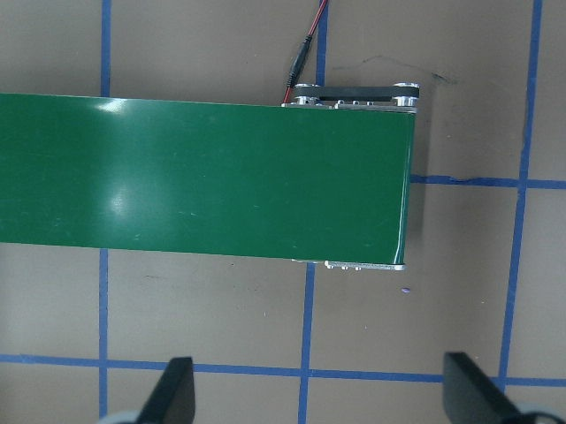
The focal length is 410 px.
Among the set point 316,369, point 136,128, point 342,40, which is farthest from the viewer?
point 316,369

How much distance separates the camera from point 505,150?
18.33 inches

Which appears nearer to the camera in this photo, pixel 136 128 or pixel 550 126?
pixel 136 128

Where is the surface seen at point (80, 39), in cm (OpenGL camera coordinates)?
(-23.1, 19.4, -45.8)

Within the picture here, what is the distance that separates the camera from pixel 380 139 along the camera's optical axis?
39.7 centimetres

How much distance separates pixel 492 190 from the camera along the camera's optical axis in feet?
1.543

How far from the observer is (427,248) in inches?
18.79

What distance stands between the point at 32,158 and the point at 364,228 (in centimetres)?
33.6

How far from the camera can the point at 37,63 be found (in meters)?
0.461

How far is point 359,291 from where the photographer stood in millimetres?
483

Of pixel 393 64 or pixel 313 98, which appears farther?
pixel 393 64

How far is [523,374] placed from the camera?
0.491 metres

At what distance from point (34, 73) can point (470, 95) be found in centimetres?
49.4

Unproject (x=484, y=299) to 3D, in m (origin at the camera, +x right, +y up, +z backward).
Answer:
(0.233, -0.105, -0.483)

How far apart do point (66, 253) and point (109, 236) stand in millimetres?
112

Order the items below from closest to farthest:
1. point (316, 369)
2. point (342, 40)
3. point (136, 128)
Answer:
point (136, 128) < point (342, 40) < point (316, 369)

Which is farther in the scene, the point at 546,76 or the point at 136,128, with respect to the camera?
the point at 546,76

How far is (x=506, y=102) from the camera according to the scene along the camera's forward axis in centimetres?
46.0

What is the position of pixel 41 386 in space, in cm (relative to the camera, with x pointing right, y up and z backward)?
(-30.0, -21.5, -49.8)

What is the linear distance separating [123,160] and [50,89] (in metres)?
0.151

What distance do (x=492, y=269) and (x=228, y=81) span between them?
375mm

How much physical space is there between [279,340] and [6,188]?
334 millimetres

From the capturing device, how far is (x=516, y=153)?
46.6cm
